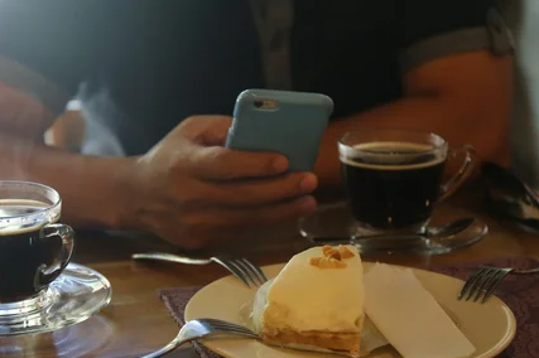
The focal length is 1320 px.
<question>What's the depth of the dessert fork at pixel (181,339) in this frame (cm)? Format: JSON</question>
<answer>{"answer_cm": 80}</answer>
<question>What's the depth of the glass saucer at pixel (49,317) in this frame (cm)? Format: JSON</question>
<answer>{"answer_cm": 87}</answer>
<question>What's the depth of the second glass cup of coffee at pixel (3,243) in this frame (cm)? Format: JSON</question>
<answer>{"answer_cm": 86}</answer>
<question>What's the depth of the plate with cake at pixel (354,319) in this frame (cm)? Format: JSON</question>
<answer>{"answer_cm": 78}</answer>
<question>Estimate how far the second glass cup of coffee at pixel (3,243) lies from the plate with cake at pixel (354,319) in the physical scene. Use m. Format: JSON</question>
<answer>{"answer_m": 0.24}</answer>
